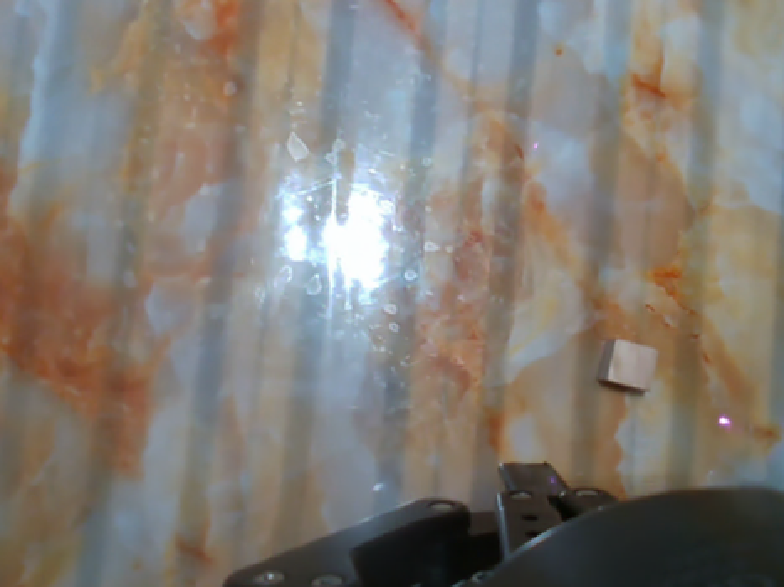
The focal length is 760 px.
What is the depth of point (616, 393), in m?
0.362
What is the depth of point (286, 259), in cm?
36.8
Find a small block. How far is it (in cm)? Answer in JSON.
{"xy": [630, 359], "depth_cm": 34.3}
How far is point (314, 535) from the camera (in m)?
0.357
